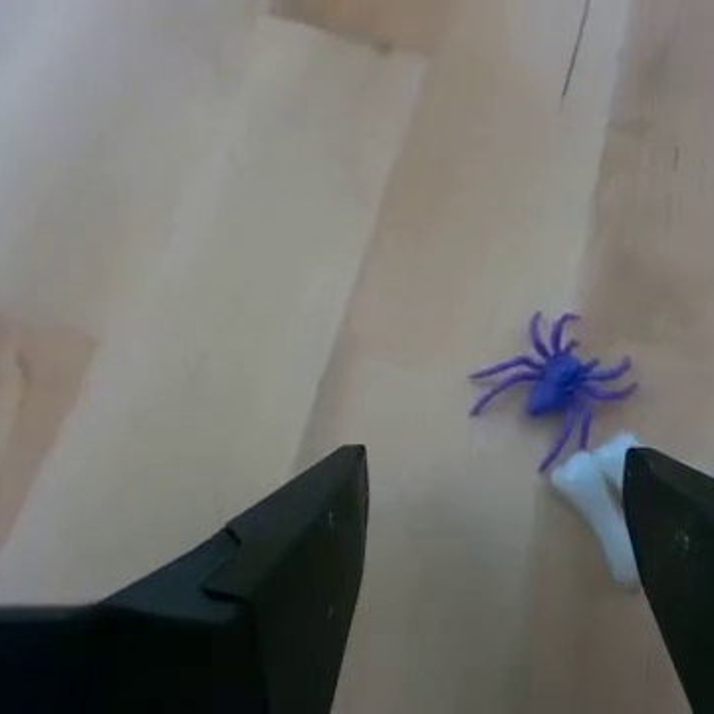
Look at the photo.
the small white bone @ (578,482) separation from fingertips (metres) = 0.02
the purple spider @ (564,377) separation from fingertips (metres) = 0.03
